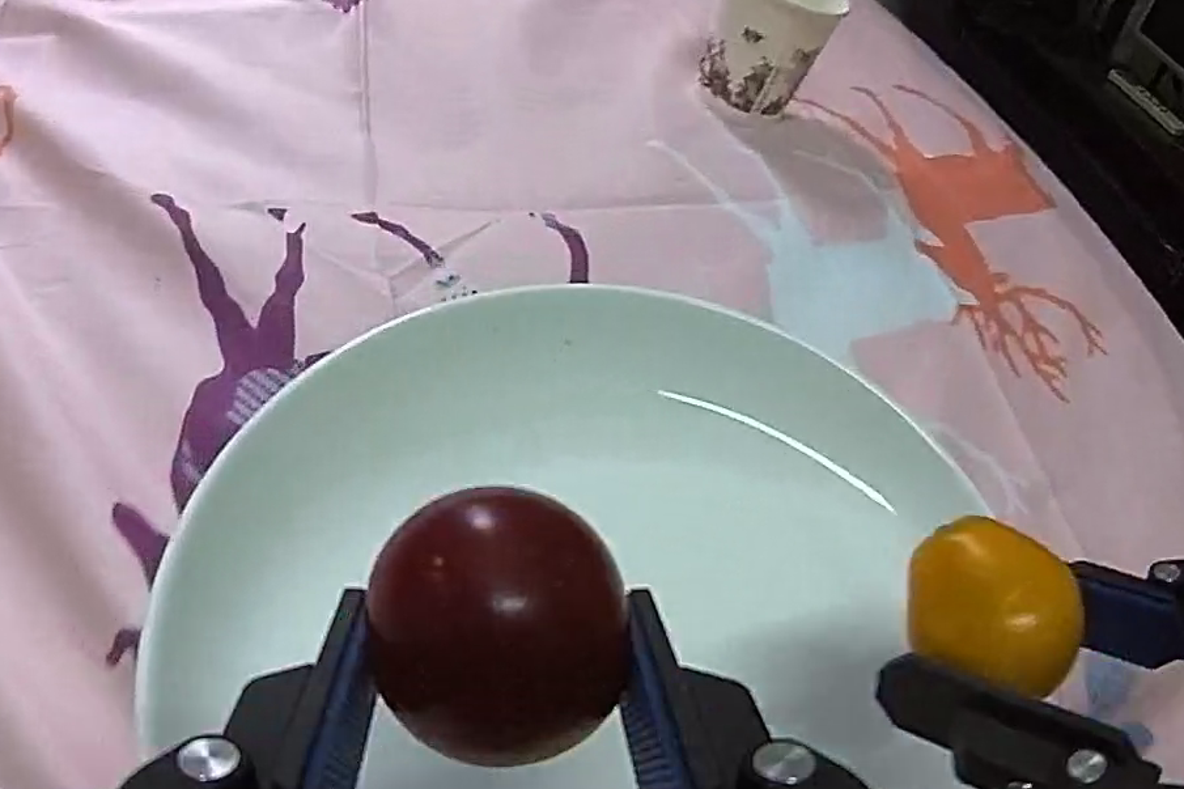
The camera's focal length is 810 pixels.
Any idea how wide the dark red fruit at (496, 598) is in cm?

3.5

Estimate the distance from the camera to the paper cup. In cm, please.

34.8

Based on this photo, what's the distance between the orange-yellow fruit at (991, 598) and the dark red fruit at (496, 598) in cm?

10.0

depth of the orange-yellow fruit at (991, 598)
In cm, please.

12.9

